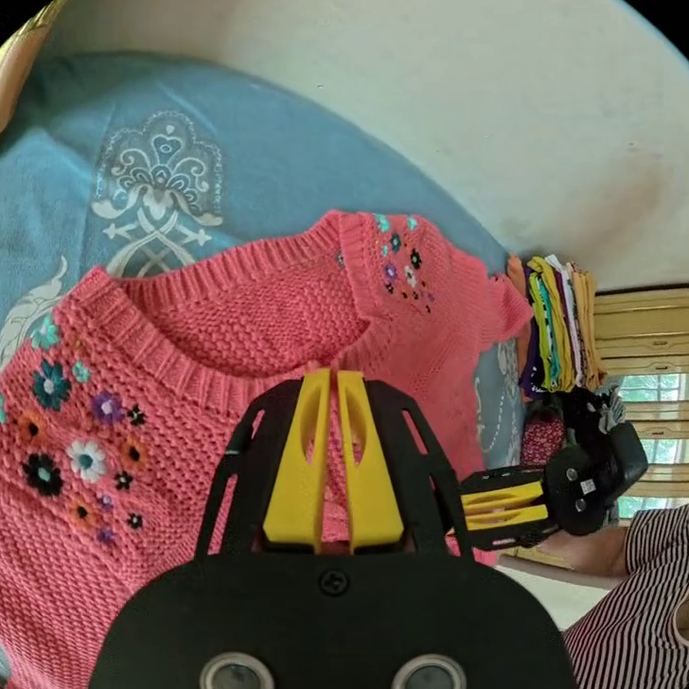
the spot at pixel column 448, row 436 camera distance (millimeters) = 338
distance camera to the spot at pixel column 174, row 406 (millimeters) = 149
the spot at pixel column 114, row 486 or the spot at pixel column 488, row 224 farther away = spot at pixel column 488, row 224
